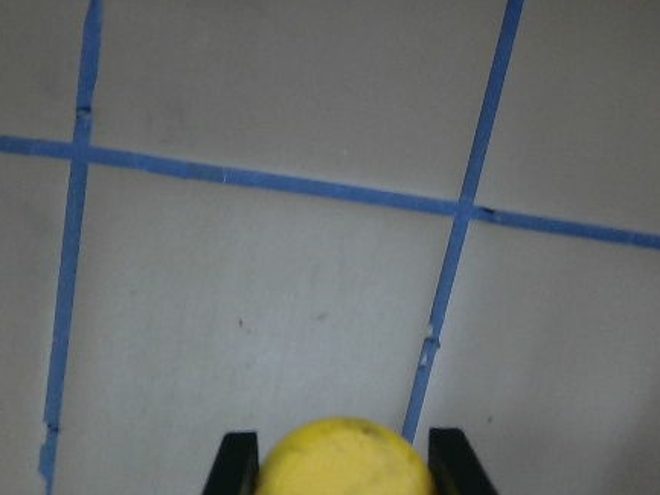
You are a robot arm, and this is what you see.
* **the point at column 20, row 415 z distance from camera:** 44 cm.
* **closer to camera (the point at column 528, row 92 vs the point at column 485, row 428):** The point at column 528, row 92.
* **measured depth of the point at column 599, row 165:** 47 cm.
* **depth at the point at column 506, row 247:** 47 cm.
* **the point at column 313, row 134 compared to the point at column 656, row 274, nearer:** The point at column 313, row 134.
